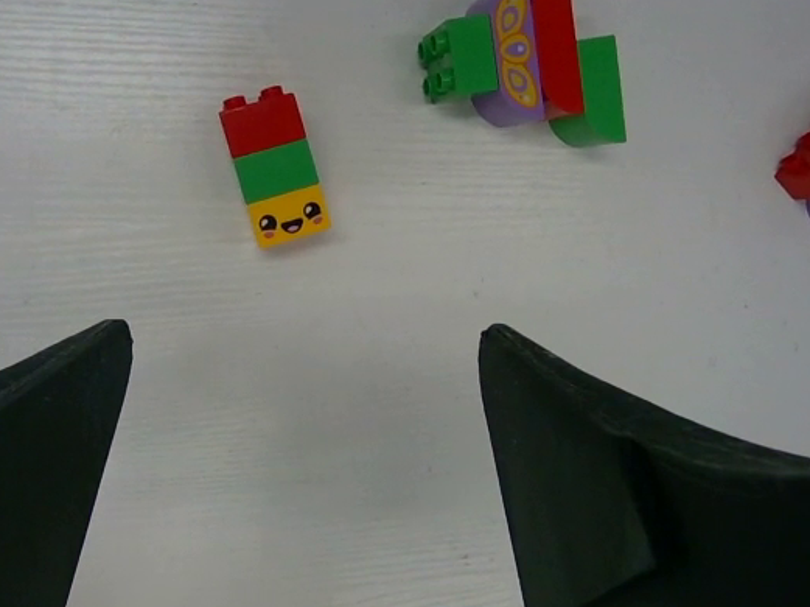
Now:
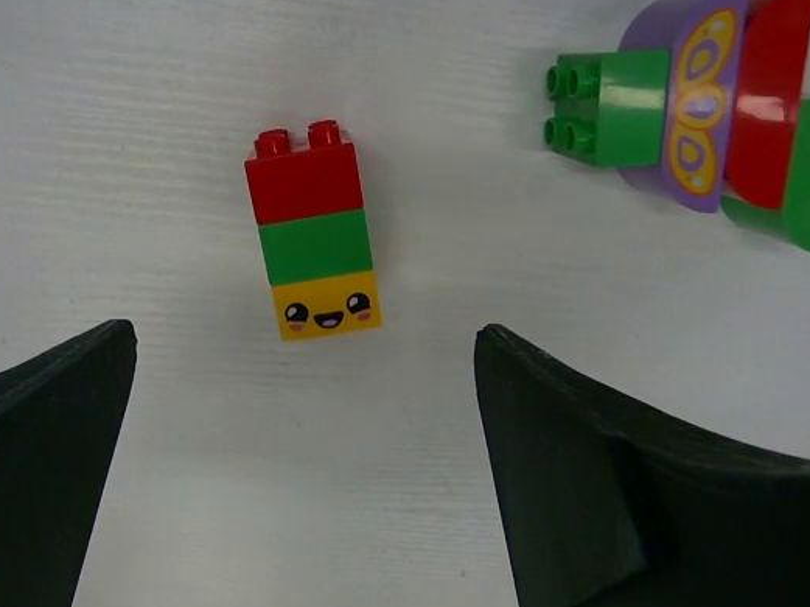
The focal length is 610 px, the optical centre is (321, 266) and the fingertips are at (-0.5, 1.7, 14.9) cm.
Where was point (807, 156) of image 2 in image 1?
[591, 76]
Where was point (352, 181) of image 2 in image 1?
[296, 119]
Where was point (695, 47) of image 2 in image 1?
[504, 11]
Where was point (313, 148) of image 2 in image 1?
[265, 100]
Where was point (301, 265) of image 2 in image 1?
[267, 186]
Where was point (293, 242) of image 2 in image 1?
[259, 168]
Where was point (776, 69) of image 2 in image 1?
[556, 22]
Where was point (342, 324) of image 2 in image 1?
[302, 228]
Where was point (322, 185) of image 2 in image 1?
[275, 124]
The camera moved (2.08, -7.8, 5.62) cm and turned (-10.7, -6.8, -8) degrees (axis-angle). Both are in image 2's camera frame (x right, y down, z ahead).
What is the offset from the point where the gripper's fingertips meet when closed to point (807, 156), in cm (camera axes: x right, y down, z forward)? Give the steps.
Same point in image 1: (591, 76)
Lens distortion: small
Without the rotation = (591, 76) rotated by (10.7, 6.8, 8) degrees = (746, -24)
Disparity in y = -24 − 156 = -180 px
Pixels from centre = -24 − 266 = -290 px
Depth = (focal length × move down − pixels from centre × move ahead) ÷ disparity = (610 × (-7.8) − (-290) × 5.62) ÷ (-180) = (-4758 − (-1629.8)) ÷ (-180) = -3128.2 ÷ (-180) = 17.4 cm
Right of the camera ≈ 14.1 cm
Down from the camera ≈ -3.2 cm
Offset = (right, down, depth) − fingertips = (14.1, -3.2, 17.4) − (-0.5, 1.7, 14.9) = (14.6, -4.9, 2.5) cm
Between the fingers? no
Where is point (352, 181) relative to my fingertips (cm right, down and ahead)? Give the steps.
Same point in image 1: (296, 119)
Lens distortion: small
Without the rotation = (296, 119) rotated by (10.7, 6.8, 8) degrees = (400, -6)
Disparity in y = -6 − 181 = -187 px
Pixels from centre = -6 − 266 = -272 px
Depth = (focal length × move down − pixels from centre × move ahead) ÷ disparity = (610 × (-7.8) − (-272) × 5.62) ÷ (-187) = (-4758 − (-1528.64)) ÷ (-187) = -3229.36 ÷ (-187) = 17.3 cm
Right of the camera = (x − centre x) × depth ÷ focal length = (352 − 321) × 17.3 ÷ 610 = 0.9 cm
Down from the camera = (y − centre y) × depth ÷ focal length = (181 − 266) × 17.3 ÷ 610 = -2.4 cm
Offset = (right, down, depth) − fingertips = (0.9, -2.4, 17.3) − (-0.5, 1.7, 14.9) = (1.4, -4.1, 2.4) cm
Between the fingers? no
